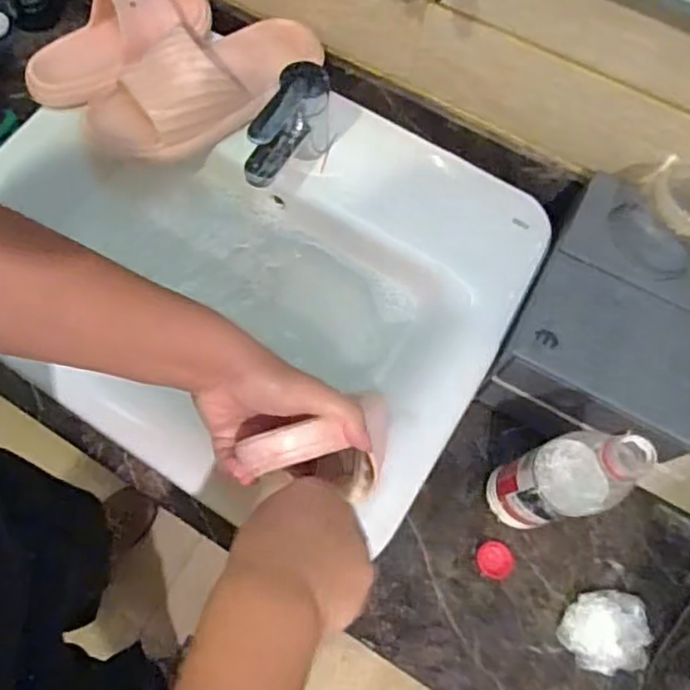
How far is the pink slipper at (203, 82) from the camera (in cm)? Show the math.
Opposite edges: (108, 154), (294, 21)
Physical size across the view ≈ 23.7 cm
Size in the image = √((294 − 108)² + (154 − 21)²) = 229 px
Focal length ≈ 650 px
Distance = focal length × physical size ÷ size in the image = 650 × 23.7 ÷ 229 = 67.3 cm
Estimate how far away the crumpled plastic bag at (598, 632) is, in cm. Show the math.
Opposite edges: (556, 632), (651, 633)
Physical size across the view ≈ 8.6 cm
Size in the image = √((651 − 556)² + (633 − 632)²) = 95 px
Distance = focal length × physical size ÷ size in the image = 650 × 8.6 ÷ 95 = 58.8 cm
